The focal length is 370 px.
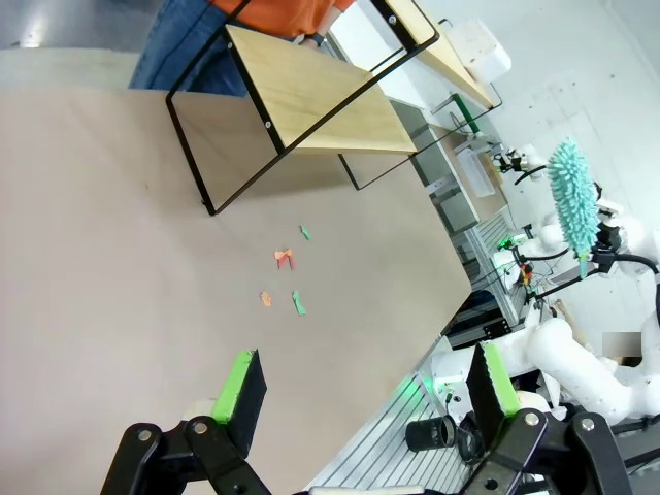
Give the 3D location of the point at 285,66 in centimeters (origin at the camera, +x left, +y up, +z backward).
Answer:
(6.1, 25.2, -46.0)

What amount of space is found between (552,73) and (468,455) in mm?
3873

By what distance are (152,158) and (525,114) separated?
4.017 metres

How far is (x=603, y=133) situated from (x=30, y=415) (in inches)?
173.07

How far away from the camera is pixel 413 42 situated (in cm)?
28.8

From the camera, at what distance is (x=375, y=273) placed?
0.730 m

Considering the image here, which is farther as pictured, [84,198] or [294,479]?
[294,479]

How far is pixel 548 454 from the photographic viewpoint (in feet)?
0.278

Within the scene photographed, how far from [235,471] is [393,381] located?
1.945 feet

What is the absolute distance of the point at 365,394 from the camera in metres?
0.569

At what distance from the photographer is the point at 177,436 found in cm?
9.9

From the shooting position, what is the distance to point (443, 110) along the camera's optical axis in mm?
2322

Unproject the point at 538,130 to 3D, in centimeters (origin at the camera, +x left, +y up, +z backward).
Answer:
(-221.7, 130.2, -338.9)

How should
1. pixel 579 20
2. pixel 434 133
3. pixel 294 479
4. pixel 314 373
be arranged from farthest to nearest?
pixel 579 20
pixel 434 133
pixel 314 373
pixel 294 479

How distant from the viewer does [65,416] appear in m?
0.258

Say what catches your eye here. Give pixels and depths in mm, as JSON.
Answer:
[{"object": "shelf", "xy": [310, 98], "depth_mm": 477}, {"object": "scraps", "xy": [284, 259], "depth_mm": 559}]

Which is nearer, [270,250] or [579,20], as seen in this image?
[270,250]

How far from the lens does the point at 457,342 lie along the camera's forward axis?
2.109 metres
